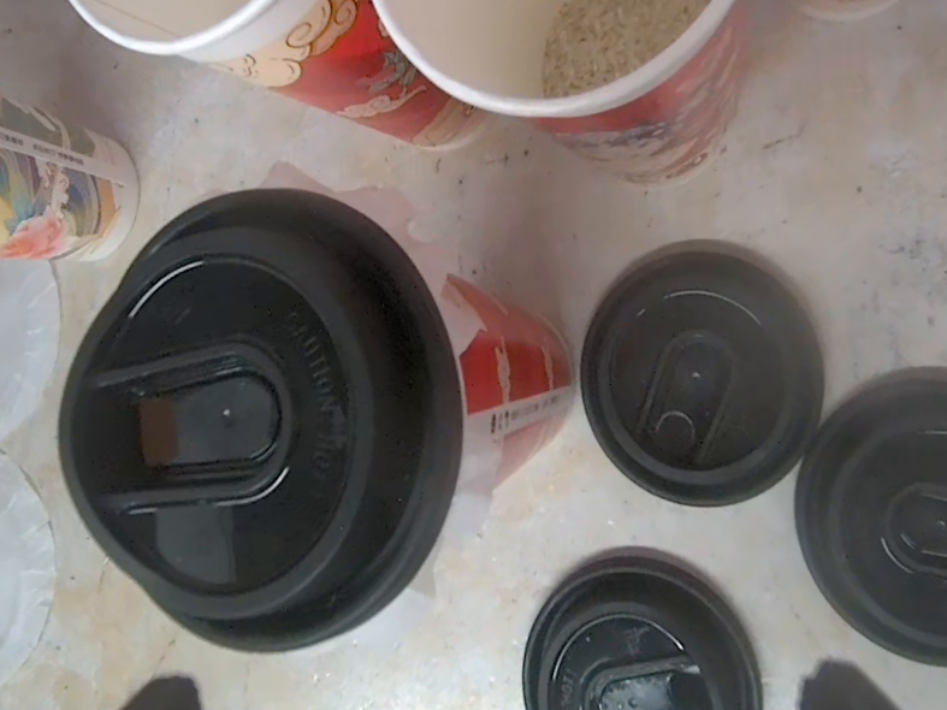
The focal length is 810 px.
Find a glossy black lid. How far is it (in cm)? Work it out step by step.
Pixel: (704, 350)
Opposite edges: (646, 487), (758, 265)
Size in the image = √((758 − 646)² + (487 − 265)²) = 249 px
Actual size ≈ 8.8 cm
Depth = focal length × actual size ÷ size in the image = 810 × 8.8 ÷ 249 = 28.6 cm
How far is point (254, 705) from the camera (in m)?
0.36
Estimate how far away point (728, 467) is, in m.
0.29
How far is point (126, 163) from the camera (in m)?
0.40
